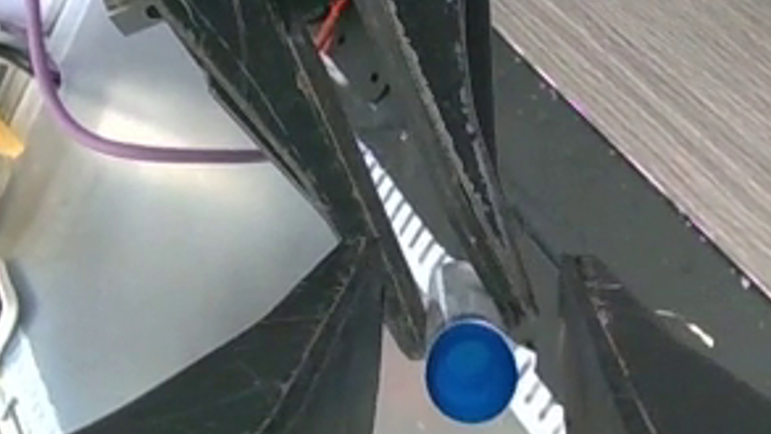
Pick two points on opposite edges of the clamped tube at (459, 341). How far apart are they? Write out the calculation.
True span ~ 1.2 cm
Opposite edges: (427, 341), (511, 341)
Span in the image = 511 - 427 = 84 px
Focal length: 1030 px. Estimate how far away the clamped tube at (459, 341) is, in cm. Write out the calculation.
Distance = focal length * true span / span in the image = 1030 * 1.2 / 84 = 14.7 cm
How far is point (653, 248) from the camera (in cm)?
45.1
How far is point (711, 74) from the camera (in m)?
0.44
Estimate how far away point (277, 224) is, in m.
0.64
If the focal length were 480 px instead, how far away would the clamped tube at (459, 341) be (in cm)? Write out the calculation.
Distance = focal length * true span / span in the image = 480 * 1.2 / 84 = 6.9 cm
